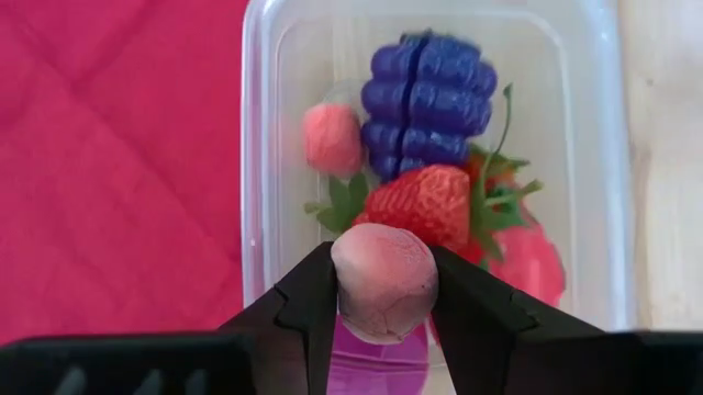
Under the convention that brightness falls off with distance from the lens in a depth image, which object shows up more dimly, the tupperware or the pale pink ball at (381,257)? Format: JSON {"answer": "the tupperware"}
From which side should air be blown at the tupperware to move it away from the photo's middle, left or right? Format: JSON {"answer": "left"}
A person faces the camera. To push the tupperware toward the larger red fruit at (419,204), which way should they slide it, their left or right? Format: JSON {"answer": "right"}
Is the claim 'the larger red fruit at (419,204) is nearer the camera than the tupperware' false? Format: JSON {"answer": "no"}
